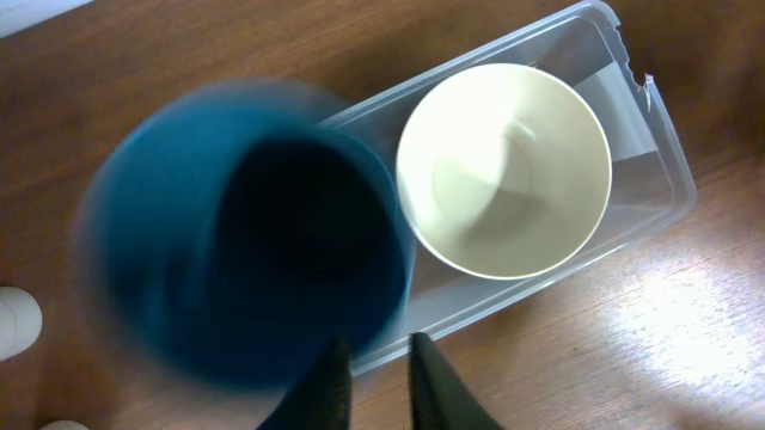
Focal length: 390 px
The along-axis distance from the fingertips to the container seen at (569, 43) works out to 27.3 centimeters.
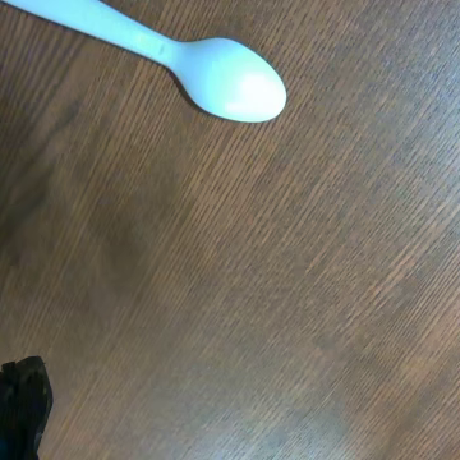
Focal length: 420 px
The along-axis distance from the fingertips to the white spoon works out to 12.9 centimeters.
